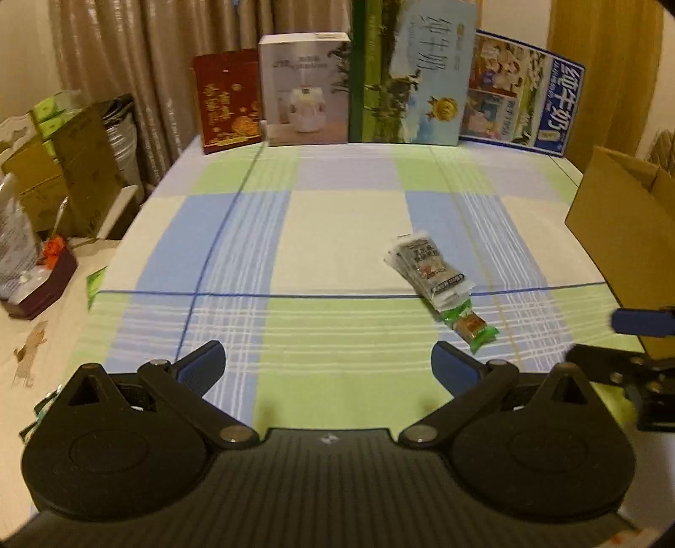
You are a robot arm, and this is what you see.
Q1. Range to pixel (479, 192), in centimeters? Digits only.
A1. 40.9

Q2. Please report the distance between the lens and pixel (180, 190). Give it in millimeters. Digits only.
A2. 412

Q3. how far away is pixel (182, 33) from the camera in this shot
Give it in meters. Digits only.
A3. 0.972

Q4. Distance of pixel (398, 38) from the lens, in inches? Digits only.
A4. 14.7

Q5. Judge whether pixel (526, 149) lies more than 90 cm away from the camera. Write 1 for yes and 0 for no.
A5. 0

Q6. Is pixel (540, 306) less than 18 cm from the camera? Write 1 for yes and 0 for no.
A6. 0

